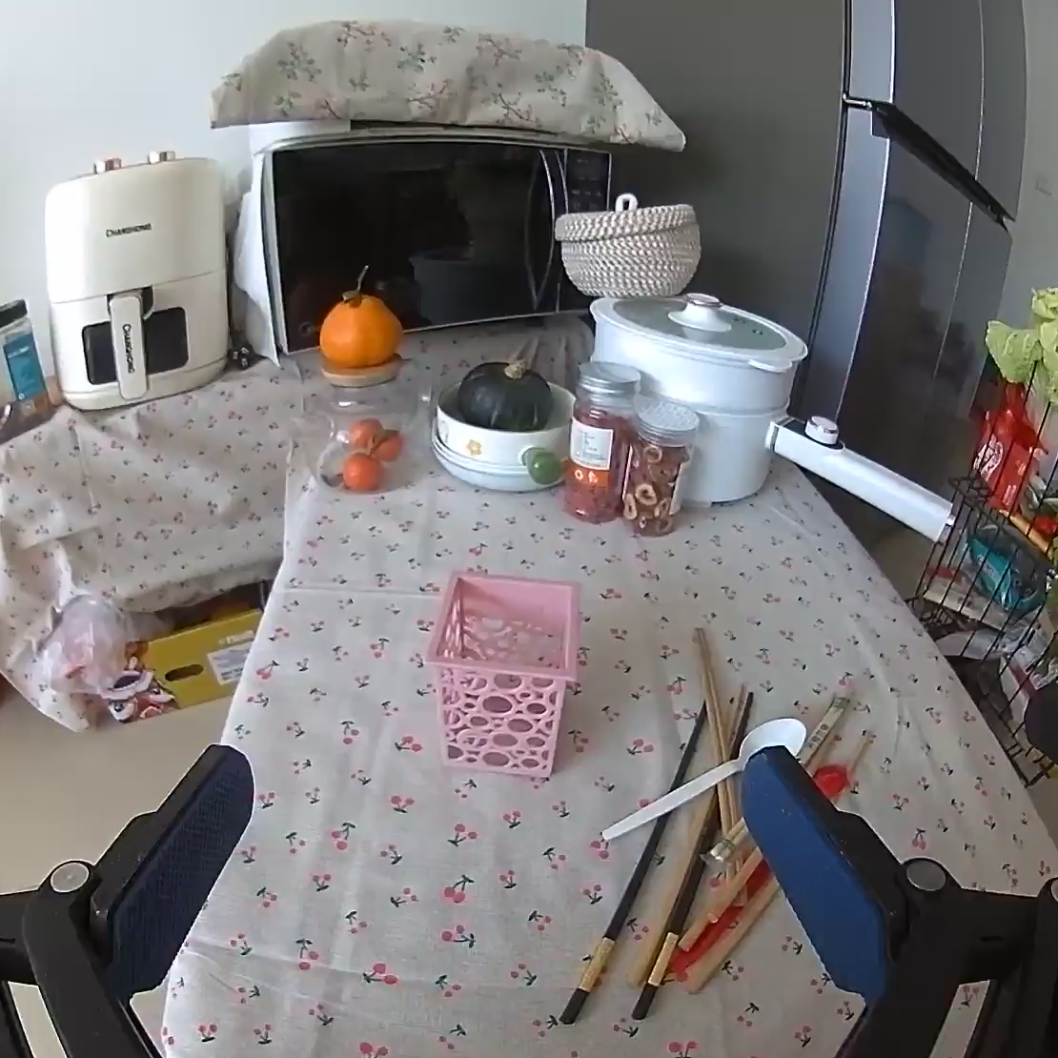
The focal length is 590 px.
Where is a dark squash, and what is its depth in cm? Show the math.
Location: (499, 394)
Opposite edges: (457, 396), (551, 396)
Size in the image = 551 - 457 = 94 px
True size: about 9.8 cm
Distance from the camera = focal length * true size / size in the image = 590 * 9.8 / 94 = 61.5 cm
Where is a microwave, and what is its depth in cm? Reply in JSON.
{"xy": [447, 217], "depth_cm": 60.0}
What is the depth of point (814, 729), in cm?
37.5
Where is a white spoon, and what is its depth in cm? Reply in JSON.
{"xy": [769, 733], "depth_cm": 36.2}
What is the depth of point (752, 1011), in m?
0.225
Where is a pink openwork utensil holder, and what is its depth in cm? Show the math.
Location: (505, 643)
Opposite edges: (492, 770), (511, 578)
Size in the image = sqrt((511 - 492)^2 + (770 - 578)^2) = 193 px
True size: about 11.9 cm
Distance from the camera = focal length * true size / size in the image = 590 * 11.9 / 193 = 36.4 cm
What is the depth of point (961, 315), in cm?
80.7
